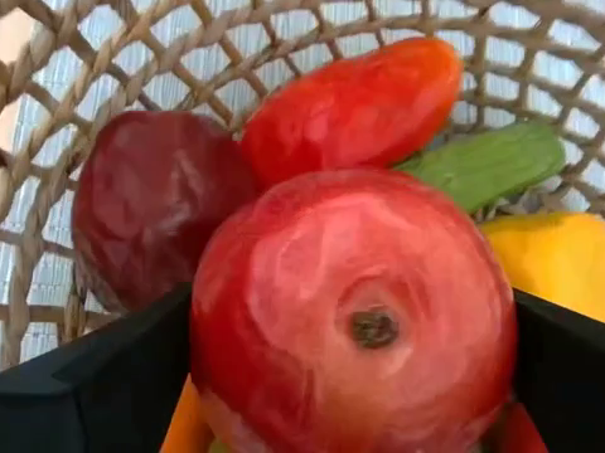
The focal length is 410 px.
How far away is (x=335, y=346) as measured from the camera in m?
0.077

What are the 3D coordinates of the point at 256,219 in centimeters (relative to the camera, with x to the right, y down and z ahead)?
(-1.0, -0.1, 8.8)

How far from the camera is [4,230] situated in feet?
0.497

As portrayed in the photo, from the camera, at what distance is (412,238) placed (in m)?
0.082

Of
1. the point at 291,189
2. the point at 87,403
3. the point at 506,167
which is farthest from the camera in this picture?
the point at 506,167

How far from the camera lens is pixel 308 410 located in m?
0.077

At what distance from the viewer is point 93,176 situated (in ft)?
0.440

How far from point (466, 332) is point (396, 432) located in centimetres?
2.3

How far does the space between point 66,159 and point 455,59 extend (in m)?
0.166

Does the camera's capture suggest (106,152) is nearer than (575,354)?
No

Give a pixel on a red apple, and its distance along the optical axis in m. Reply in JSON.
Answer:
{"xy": [349, 329], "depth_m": 0.078}

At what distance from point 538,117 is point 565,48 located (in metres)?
0.040

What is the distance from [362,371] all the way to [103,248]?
3.72 inches

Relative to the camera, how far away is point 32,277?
0.165 meters

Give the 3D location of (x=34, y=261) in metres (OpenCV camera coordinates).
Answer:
(-0.107, 0.014, 0.164)

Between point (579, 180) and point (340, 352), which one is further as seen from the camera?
point (579, 180)

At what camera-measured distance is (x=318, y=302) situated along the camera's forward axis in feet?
0.259

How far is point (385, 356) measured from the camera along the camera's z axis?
0.253 feet
